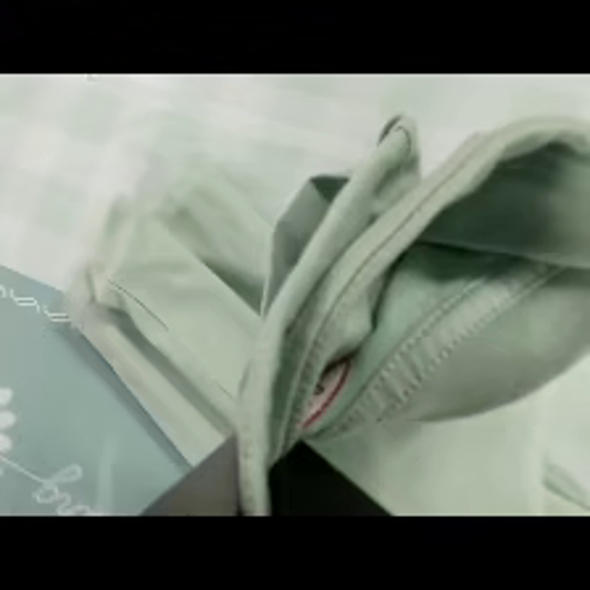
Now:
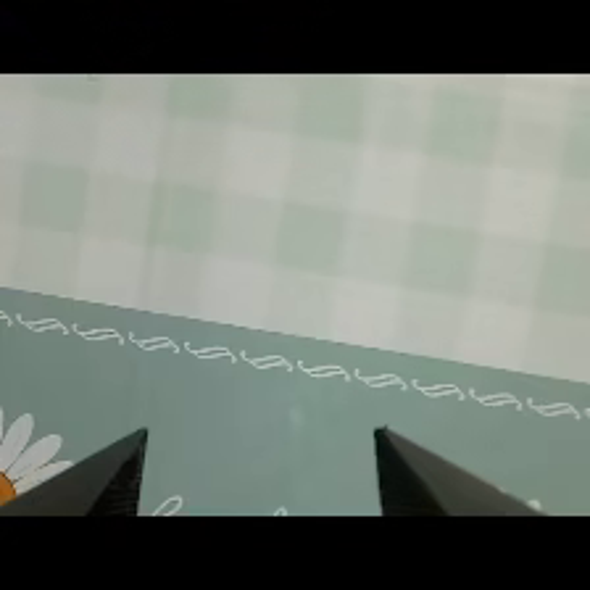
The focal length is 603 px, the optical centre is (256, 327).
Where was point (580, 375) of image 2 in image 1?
out of view
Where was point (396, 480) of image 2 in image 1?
on the gripper
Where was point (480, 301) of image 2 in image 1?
out of view
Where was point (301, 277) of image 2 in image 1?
out of view
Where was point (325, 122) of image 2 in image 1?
out of view
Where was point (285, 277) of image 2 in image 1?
out of view
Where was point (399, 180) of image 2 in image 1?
out of view
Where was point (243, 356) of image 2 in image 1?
out of view
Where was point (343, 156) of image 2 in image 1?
out of view
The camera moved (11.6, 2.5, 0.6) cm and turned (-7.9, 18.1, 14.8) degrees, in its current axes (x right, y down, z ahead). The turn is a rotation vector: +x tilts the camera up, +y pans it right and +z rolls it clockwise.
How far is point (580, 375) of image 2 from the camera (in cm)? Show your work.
In image 1: out of view, so can't triangulate
Estimated depth ≈ 37.4 cm
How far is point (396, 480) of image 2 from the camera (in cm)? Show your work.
In image 1: it moves with the camera, so can't triangulate
Estimated depth ≈ 17.4 cm
